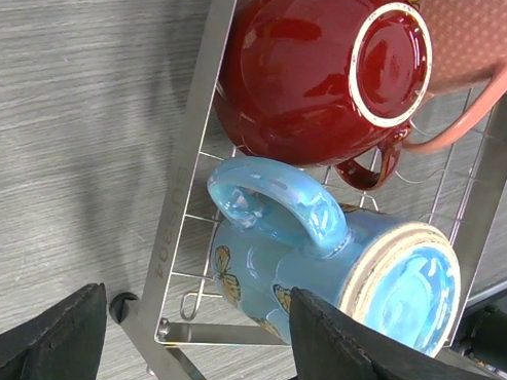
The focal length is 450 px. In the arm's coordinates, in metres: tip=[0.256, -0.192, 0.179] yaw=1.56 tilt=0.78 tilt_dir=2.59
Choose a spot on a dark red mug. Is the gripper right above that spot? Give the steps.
Dark red mug: pixel (326, 74)
Going straight down, the gripper lands at: (85, 216)
Error right in the image ≈ 0.086 m
Error up in the image ≈ 0.080 m
Image right, in the arm's axes = (cos(yaw), sin(yaw)) = (cos(1.56), sin(1.56)) = (0.011, 1.000)
Image up, in the arm's axes = (-sin(yaw), cos(yaw)) = (-1.000, 0.011)
Move = error right × image right + error up × image up = 0.086 × (0.011, 1.000) + 0.080 × (-1.000, 0.011) = (-0.079, 0.087) m
New position = tip + move = (0.256, -0.192) + (-0.079, 0.087) = (0.177, -0.105) m
Length of the move = √((-0.079)² + 0.087²) = 0.118 m
Lined up (within 0.02 m)? 0.118 ≥ 0.02, so no
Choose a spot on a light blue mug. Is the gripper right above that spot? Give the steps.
Light blue mug: pixel (371, 259)
Going straight down, the gripper lands at: (85, 216)
Error right in the image ≈ 0.085 m
Error up in the image ≈ 0.001 m
Image right, in the arm's axes = (cos(yaw), sin(yaw)) = (cos(1.56), sin(1.56)) = (0.011, 1.000)
Image up, in the arm's axes = (-sin(yaw), cos(yaw)) = (-1.000, 0.011)
Move = error right × image right + error up × image up = 0.085 × (0.011, 1.000) + 0.001 × (-1.000, 0.011) = (0.000, 0.085) m
New position = tip + move = (0.256, -0.192) + (0.000, 0.085) = (0.256, -0.107) m
Length of the move = √(0.000² + 0.085²) = 0.085 m
Lined up (within 0.02 m)? 0.085 ≥ 0.02, so no
